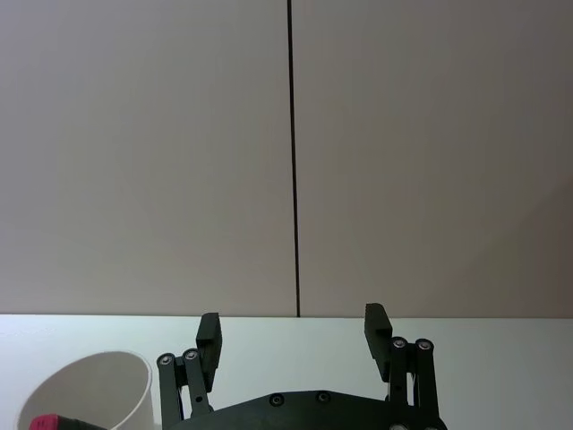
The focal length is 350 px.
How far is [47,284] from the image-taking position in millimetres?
498

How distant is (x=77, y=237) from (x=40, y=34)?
24.1cm

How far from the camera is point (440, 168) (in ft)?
1.304

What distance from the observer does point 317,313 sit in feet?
1.609

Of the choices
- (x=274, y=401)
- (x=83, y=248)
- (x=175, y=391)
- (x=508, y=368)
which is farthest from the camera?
(x=83, y=248)

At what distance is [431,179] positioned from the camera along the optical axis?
40.4 centimetres

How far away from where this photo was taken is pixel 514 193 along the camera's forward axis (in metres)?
0.402

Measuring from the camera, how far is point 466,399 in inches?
14.52

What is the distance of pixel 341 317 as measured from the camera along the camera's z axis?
491 mm

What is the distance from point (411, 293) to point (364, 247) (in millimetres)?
95

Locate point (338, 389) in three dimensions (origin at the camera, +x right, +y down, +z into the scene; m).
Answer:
(0.059, 0.190, 0.384)

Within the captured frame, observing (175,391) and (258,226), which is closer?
(175,391)

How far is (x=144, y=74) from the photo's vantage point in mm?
378

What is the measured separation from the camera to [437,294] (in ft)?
1.528

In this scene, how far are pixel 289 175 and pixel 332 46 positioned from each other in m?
0.144

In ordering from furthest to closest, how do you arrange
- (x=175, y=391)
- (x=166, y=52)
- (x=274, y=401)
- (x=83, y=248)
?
(x=83, y=248) → (x=166, y=52) → (x=175, y=391) → (x=274, y=401)

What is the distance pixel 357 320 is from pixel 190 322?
0.232 meters

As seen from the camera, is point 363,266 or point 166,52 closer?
point 166,52

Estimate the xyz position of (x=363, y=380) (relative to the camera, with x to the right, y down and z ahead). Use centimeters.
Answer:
(8.7, 18.5, 39.4)

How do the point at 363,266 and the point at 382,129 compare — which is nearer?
the point at 382,129

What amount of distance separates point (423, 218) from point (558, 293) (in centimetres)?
21.2

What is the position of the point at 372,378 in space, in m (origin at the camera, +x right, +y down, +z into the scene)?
(0.099, 0.184, 0.396)

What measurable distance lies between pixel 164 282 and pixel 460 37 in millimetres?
454
